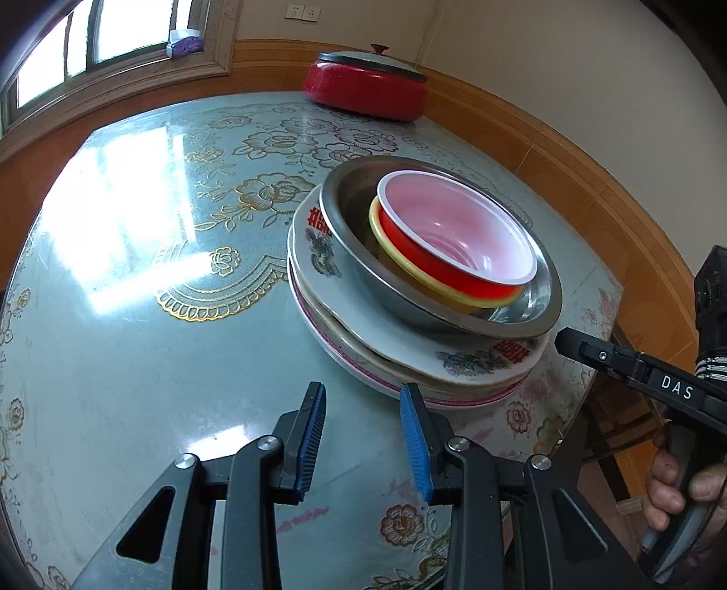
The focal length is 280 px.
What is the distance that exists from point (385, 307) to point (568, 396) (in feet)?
0.711

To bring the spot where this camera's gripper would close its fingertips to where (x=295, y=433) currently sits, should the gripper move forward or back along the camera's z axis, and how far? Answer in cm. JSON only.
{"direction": "back", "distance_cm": 4.6}

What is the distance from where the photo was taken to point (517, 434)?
0.174m

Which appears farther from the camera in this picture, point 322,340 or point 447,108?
point 447,108

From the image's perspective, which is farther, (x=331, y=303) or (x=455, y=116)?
(x=455, y=116)

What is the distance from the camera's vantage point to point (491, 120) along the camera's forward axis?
1070mm

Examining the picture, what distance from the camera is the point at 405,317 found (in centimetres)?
13.4

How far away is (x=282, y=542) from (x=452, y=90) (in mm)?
1854

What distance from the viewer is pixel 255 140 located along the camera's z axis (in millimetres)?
343

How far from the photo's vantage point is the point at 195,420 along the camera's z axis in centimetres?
13.2

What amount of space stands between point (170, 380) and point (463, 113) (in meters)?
1.721

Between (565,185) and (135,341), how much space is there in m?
1.474

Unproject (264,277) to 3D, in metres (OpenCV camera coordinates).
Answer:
(-0.073, -0.030, 0.201)

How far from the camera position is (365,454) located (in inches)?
5.81

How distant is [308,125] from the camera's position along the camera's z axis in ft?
1.394

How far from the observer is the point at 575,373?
0.742 feet

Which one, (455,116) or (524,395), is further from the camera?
(455,116)

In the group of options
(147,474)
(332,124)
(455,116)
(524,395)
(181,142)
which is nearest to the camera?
(147,474)

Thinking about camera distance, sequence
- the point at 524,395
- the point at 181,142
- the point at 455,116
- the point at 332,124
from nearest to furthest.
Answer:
the point at 524,395 < the point at 181,142 < the point at 332,124 < the point at 455,116

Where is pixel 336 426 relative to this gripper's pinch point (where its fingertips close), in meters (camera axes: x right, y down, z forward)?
(-0.014, 0.029, 0.023)

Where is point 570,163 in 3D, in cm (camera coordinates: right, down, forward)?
(94.5, -69.6, 84.6)

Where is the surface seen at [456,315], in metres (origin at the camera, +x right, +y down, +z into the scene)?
(0.042, -0.001, 0.117)

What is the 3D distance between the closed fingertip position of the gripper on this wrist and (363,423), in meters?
0.040

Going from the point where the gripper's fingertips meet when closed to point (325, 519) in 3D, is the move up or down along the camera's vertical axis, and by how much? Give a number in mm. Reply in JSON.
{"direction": "down", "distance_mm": 74}

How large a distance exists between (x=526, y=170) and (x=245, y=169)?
52.61 inches

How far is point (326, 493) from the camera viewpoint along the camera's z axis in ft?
0.424

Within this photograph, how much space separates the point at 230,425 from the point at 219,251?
14.1 cm
